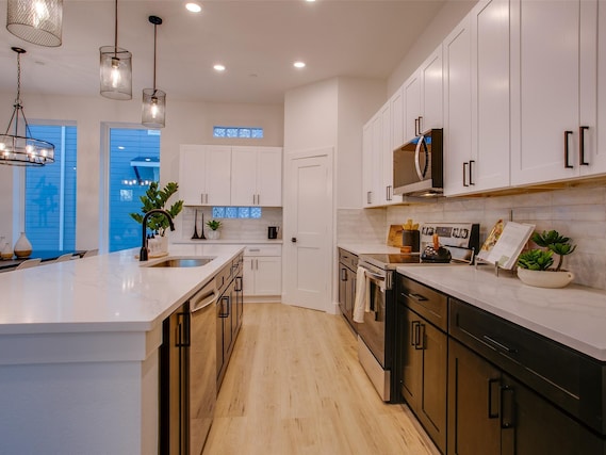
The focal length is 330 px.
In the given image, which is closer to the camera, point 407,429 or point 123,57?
point 407,429

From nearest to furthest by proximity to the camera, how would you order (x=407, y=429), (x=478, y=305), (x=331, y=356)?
(x=478, y=305)
(x=407, y=429)
(x=331, y=356)

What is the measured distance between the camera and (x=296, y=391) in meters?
2.36

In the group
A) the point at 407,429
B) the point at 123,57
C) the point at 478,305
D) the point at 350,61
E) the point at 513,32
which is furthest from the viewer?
the point at 350,61

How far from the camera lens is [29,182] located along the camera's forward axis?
5.54 metres

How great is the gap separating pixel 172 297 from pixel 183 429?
0.55m

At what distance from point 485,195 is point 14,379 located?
245cm

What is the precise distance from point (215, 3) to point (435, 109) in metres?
2.27

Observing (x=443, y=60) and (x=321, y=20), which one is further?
(x=321, y=20)

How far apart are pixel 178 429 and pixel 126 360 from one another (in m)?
0.49

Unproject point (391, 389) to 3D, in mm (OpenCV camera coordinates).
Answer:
(585, 1065, 2147)

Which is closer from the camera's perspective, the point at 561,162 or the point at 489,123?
the point at 561,162

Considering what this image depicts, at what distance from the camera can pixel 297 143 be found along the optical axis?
4.83 meters

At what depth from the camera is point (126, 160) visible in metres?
5.73

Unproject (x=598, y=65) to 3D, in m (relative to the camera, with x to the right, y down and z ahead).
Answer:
(1.02, -0.56, 1.10)

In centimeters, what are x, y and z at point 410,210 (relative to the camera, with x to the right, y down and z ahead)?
(121, -19, 364)

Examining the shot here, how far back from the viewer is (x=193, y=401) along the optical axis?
4.72 feet

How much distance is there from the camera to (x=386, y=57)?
155 inches

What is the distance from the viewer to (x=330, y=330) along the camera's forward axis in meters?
3.69

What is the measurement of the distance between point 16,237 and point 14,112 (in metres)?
1.95

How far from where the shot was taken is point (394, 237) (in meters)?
3.85

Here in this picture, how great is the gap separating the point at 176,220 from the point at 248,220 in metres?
1.16

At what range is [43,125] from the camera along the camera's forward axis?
5.52 meters
